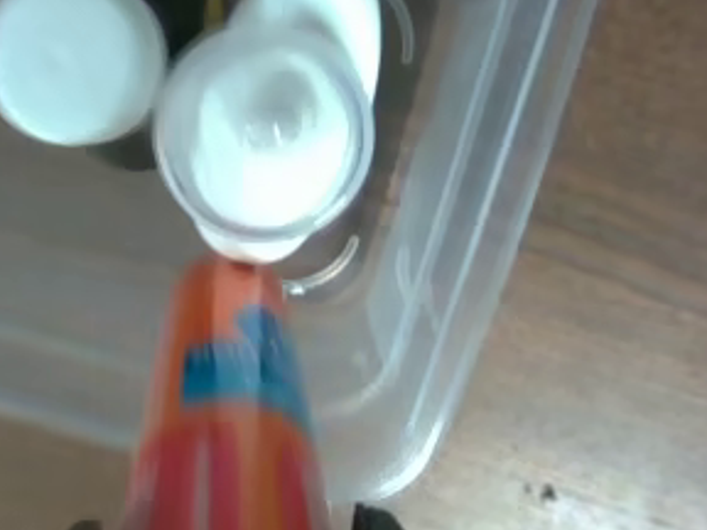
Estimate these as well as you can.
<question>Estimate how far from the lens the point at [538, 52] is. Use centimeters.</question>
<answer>15.4 centimeters.</answer>
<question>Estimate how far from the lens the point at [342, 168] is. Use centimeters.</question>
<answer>13.8 centimeters.</answer>
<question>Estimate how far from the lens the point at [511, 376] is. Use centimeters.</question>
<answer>27.3 centimeters.</answer>
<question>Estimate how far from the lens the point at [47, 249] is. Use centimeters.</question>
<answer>25.6 centimeters.</answer>
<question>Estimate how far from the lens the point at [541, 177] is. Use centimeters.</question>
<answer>25.5 centimeters.</answer>
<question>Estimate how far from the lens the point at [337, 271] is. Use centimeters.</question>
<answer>26.2 centimeters.</answer>
